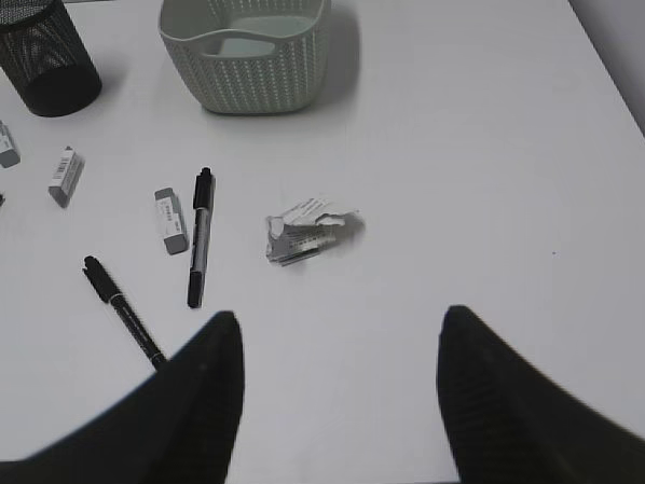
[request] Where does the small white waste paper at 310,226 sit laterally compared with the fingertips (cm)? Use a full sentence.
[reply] The off-center distance of the small white waste paper at 310,226 from the gripper centerline is 2.0 cm to the left.
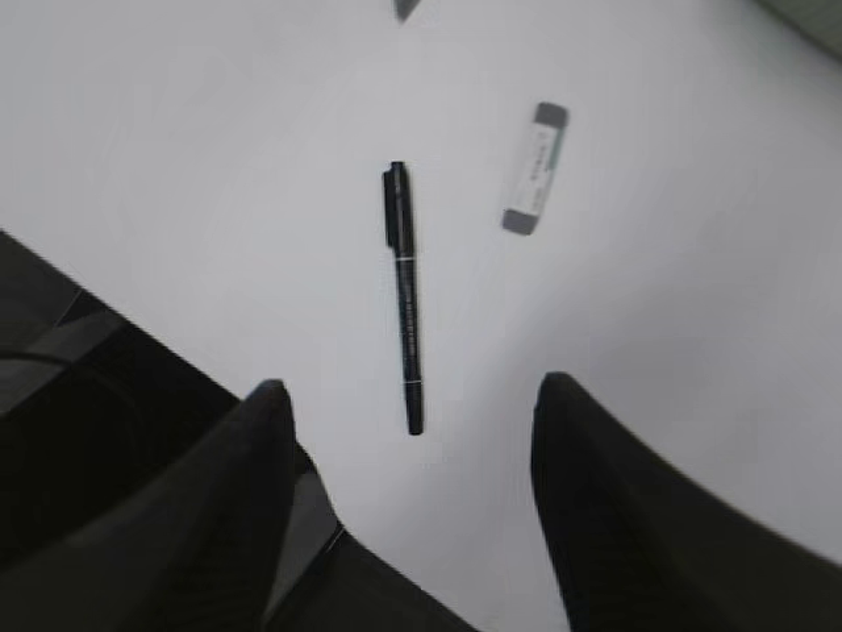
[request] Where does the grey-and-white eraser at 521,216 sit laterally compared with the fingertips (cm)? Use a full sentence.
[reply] The off-center distance of the grey-and-white eraser at 521,216 from the gripper centerline is 5.4 cm to the right.
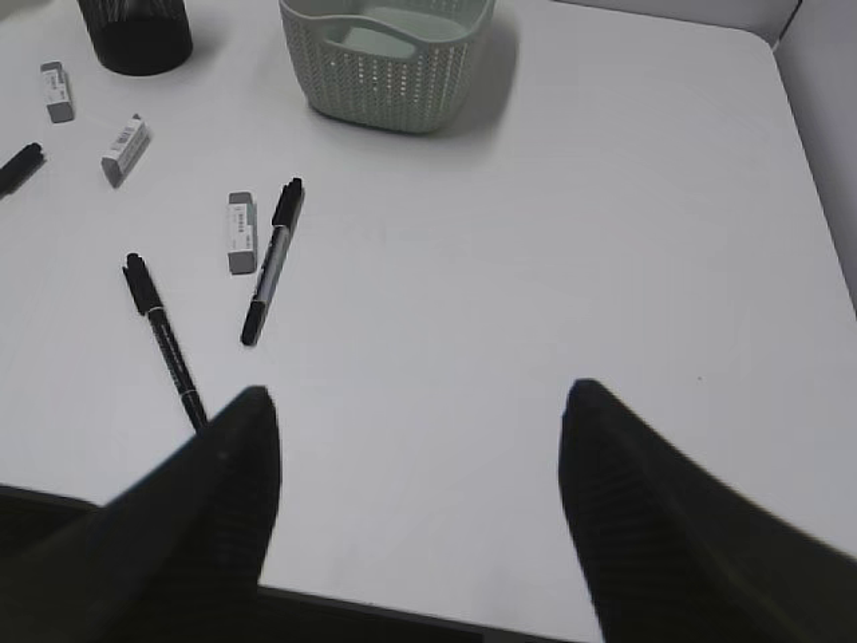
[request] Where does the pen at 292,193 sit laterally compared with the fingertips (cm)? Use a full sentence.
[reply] The off-center distance of the pen at 292,193 from the gripper centerline is 8.5 cm to the left.
